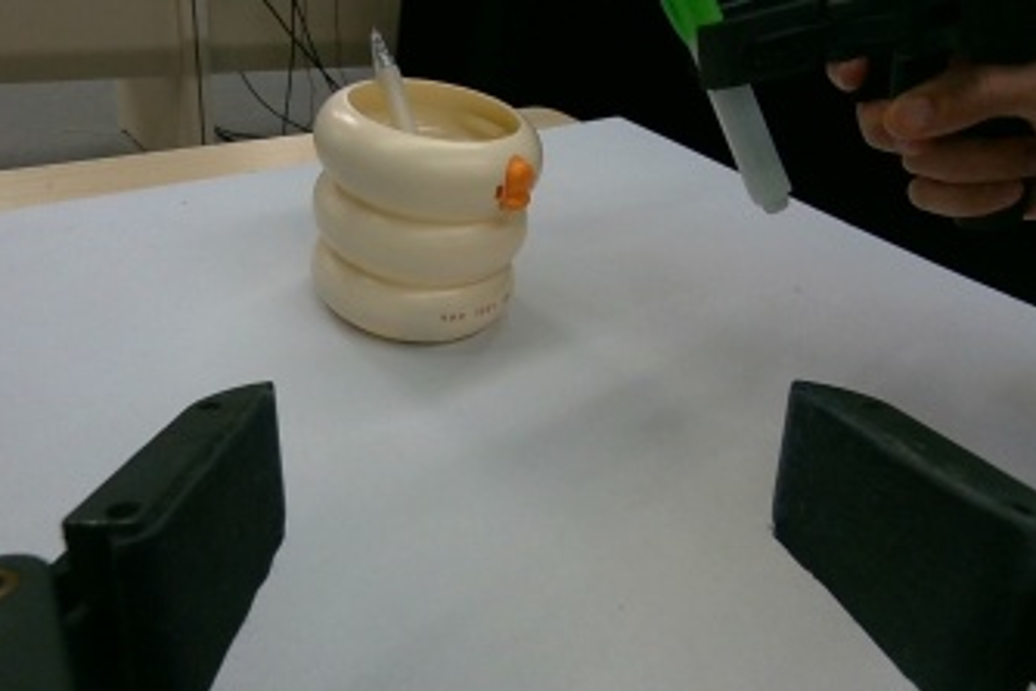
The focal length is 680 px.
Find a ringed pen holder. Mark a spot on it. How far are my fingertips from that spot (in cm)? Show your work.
Where the fingertips would meet: pixel (534, 416), depth ≈ 11.4 cm
Ringed pen holder: pixel (426, 190), depth ≈ 26.9 cm
Ahead = object depth − fingertip depth = 26.9 − 11.4 = 15.5 cm
Right of the fingertips ≈ -3.0 cm
Down from the fingertips ≈ -8.0 cm
Distance = √(ahead² + right² + down²) = √(15.5² + (-3.0)² + (-8.0)²) = 17.7 cm
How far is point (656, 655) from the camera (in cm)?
21.8
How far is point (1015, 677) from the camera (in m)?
0.069
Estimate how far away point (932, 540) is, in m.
0.075
